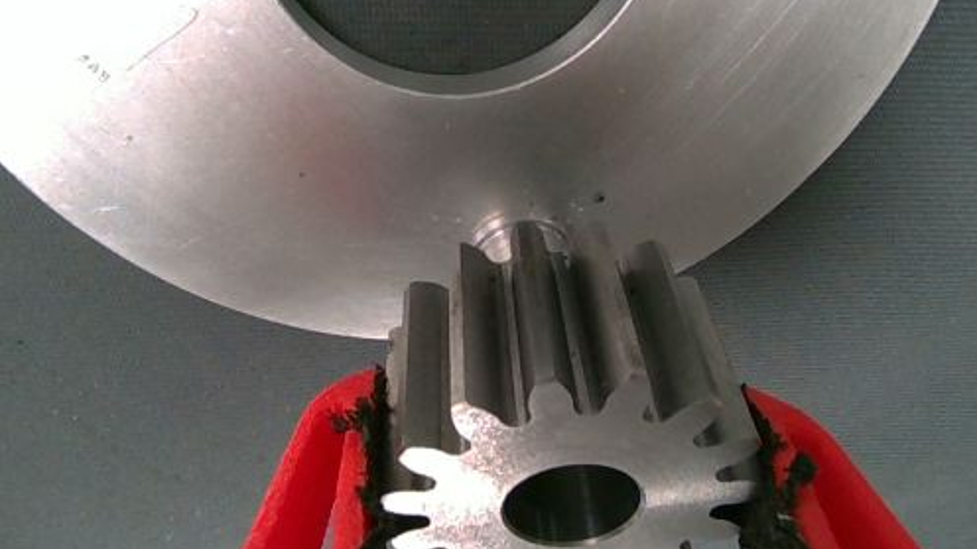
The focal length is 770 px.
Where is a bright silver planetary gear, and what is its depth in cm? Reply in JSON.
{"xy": [576, 433], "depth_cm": 7.5}
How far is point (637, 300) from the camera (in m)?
0.089
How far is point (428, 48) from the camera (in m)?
0.102
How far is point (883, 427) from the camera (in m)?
0.165
